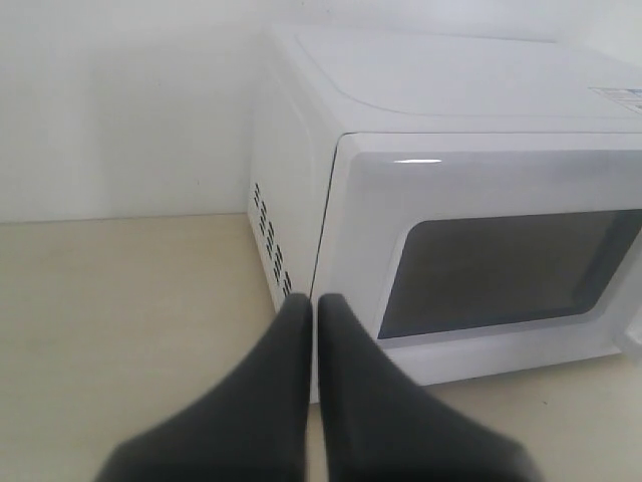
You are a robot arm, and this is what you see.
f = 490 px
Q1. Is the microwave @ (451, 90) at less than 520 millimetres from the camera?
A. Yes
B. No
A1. A

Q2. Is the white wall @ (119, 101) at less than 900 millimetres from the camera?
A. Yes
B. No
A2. A

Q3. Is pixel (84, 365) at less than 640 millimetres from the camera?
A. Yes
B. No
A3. A

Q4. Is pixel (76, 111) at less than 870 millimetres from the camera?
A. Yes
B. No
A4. A

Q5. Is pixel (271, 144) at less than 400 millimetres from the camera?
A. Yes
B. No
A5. B

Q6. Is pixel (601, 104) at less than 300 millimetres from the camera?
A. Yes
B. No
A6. B

